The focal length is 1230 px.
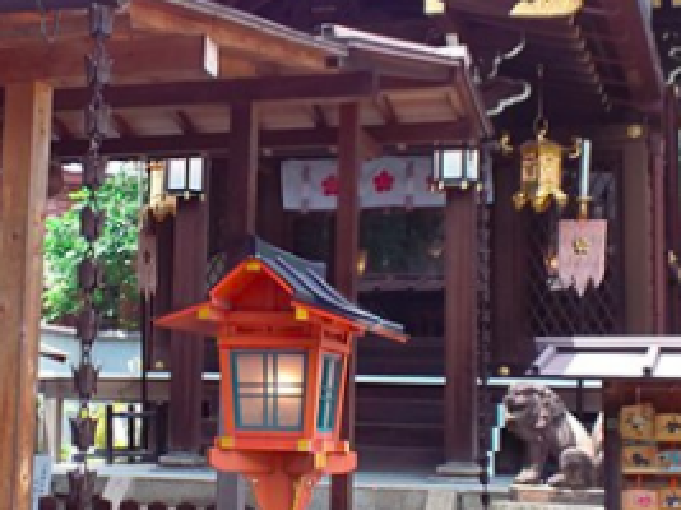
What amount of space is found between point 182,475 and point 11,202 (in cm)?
744

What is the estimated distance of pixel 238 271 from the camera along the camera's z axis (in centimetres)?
539

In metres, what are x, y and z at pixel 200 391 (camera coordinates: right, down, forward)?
(-1.48, 1.43, 12.87)

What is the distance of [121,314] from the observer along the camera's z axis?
25372 millimetres

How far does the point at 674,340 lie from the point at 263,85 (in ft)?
9.60

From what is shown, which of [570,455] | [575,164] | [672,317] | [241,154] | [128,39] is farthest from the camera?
[672,317]

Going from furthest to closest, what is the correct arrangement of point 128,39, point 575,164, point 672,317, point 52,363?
point 52,363, point 672,317, point 575,164, point 128,39

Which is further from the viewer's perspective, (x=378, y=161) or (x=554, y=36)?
(x=378, y=161)

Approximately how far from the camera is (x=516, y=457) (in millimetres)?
13825

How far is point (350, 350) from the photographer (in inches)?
240

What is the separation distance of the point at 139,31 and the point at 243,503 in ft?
8.23

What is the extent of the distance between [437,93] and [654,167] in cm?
756

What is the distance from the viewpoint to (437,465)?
12812 millimetres

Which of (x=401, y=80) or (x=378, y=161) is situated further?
(x=378, y=161)

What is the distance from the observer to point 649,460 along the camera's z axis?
7.67 metres

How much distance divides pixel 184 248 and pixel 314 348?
27.5ft

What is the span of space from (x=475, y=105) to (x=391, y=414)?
277 inches

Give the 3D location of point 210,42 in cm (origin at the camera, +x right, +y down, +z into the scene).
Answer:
(-55, -91, 522)

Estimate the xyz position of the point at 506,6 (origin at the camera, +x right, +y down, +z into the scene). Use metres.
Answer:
(1.39, -2.11, 10.69)

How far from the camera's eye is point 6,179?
4.87 metres

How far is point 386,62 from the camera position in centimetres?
646

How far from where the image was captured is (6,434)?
15.4 ft

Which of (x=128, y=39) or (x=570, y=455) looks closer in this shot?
(x=128, y=39)
